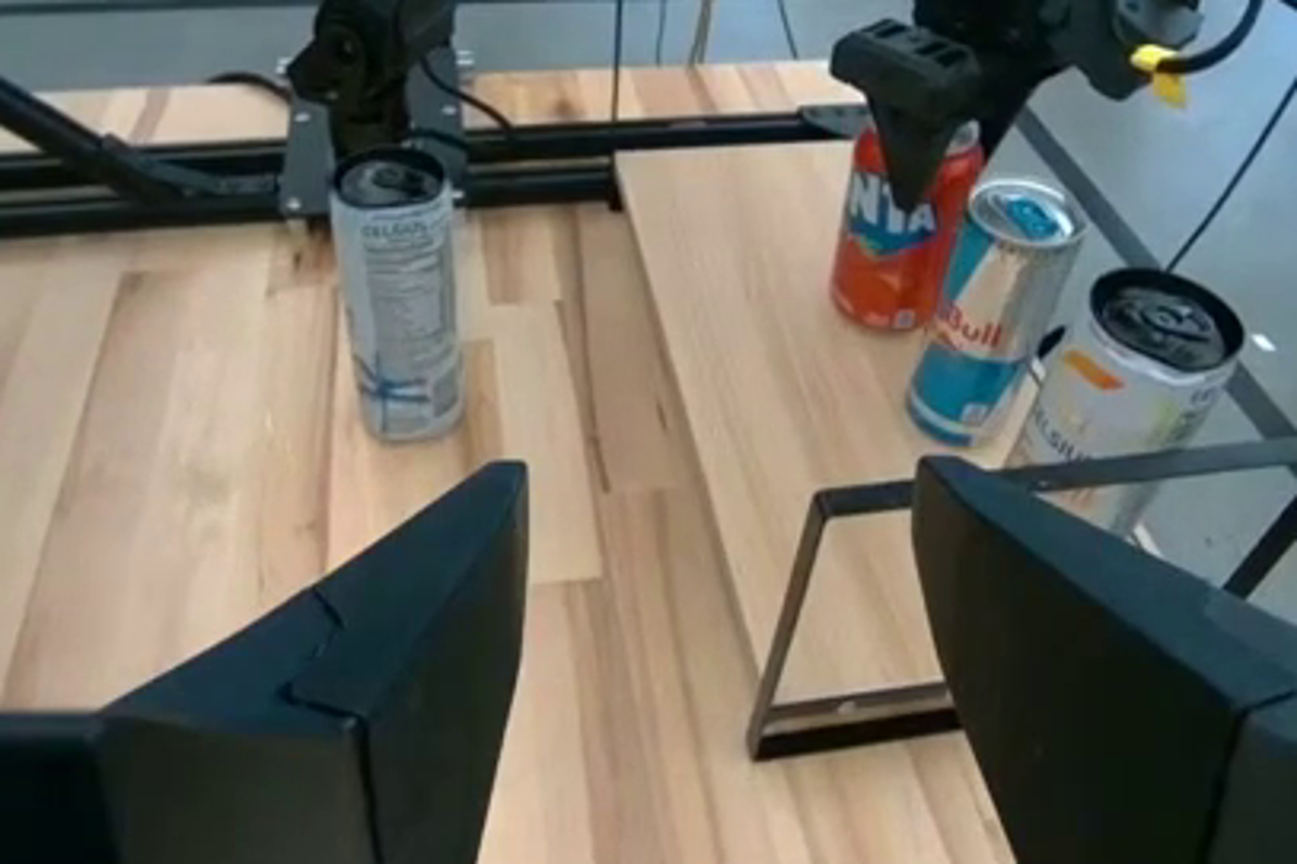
Question: How wide do my fingers need to spread to hold the silver-grey can at (393, 189)?
A) 3 centimetres
B) 5 centimetres
Answer: B

Question: For the white-and-blue can at (1021, 231) and the red can at (893, 247), whose distance to the camera is larger?
A) the red can
B) the white-and-blue can
Answer: A

